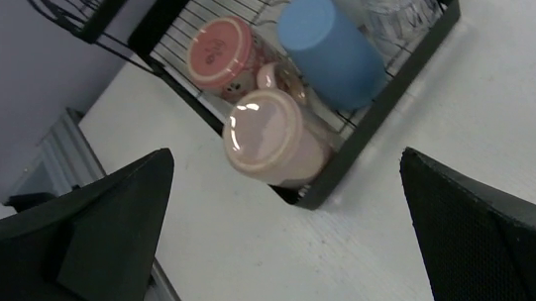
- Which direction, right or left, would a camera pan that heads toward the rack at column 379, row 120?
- Right.
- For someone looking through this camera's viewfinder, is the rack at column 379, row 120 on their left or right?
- Right.
